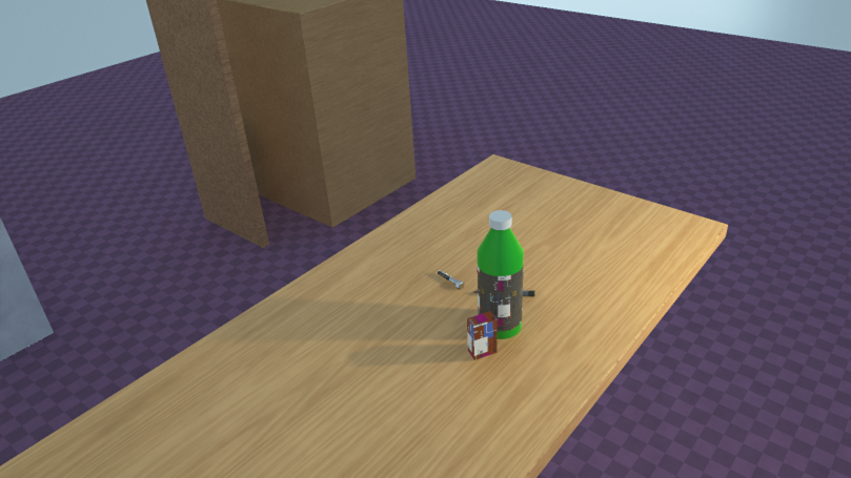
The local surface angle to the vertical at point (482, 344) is 0°.
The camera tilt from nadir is 57°.
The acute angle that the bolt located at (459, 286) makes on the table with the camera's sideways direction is 49°.
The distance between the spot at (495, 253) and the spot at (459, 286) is 0.183 m.
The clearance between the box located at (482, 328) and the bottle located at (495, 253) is 0.012 m.
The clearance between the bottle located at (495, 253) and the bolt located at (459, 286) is 0.072 m.
